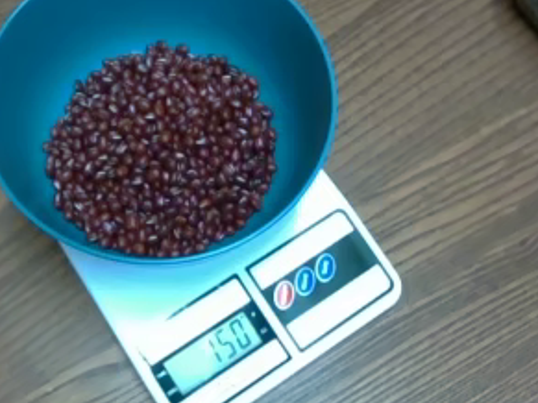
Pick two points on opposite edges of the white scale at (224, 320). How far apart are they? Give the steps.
True size ~ 15.1 cm
Edge pixels: (123, 349), (348, 205)
Apparent size = sqrt((348 - 123)**2 + (349 - 205)**2) = 267 px
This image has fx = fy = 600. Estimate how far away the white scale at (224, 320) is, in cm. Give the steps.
Distance = focal length * true size / apparent size = 600 * 15.1 / 267 = 33.9 cm
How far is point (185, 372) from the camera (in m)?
0.324
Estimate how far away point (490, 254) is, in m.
0.365
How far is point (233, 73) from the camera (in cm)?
34.4
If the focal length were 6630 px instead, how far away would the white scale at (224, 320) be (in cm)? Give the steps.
Distance = focal length * true size / apparent size = 6630 * 15.1 / 267 = 375.0 cm
